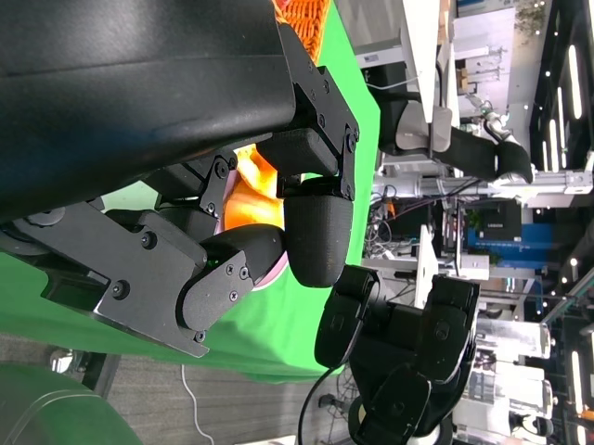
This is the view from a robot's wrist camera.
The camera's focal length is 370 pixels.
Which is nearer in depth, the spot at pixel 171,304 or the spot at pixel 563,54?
The spot at pixel 171,304
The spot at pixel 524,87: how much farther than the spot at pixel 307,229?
217.2 inches
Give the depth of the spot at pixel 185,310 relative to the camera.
3.6 inches
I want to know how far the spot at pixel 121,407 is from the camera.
42.9 inches
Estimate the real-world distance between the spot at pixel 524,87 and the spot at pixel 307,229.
270.9 inches
